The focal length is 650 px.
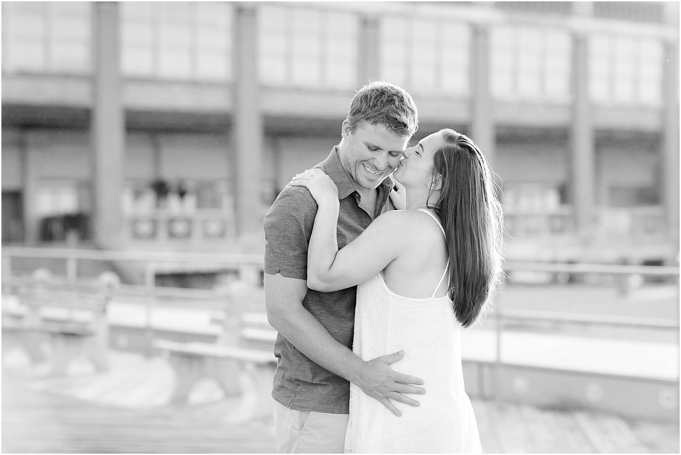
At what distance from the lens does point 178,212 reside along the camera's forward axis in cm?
1997

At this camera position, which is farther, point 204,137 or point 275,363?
point 204,137

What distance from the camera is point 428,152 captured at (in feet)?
6.51

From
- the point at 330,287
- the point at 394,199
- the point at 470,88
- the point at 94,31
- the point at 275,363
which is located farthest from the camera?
the point at 470,88

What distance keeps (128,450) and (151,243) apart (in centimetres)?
1493

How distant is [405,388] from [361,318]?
0.82ft

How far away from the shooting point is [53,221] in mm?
21672

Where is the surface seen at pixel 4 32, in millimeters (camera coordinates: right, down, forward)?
(-9331, -5402, 18047)

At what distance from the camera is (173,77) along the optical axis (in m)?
19.2

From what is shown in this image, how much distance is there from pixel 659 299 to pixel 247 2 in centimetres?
1408

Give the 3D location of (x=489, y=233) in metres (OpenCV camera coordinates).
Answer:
(0.45, 0.02, 1.97)

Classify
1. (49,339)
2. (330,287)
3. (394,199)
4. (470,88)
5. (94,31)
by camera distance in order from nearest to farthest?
(330,287) < (394,199) < (49,339) < (94,31) < (470,88)

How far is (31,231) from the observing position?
22016 millimetres

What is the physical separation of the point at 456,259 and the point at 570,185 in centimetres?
2339

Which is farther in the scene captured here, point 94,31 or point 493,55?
point 493,55

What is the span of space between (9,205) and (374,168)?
23147 mm

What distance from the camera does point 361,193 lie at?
216cm

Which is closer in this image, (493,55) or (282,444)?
(282,444)

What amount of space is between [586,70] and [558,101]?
5.58ft

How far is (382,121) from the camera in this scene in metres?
1.97

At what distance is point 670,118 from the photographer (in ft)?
80.1

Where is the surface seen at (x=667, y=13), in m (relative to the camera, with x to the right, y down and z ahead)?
(12.48, -8.16, 24.80)

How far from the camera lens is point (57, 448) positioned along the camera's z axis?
445 cm
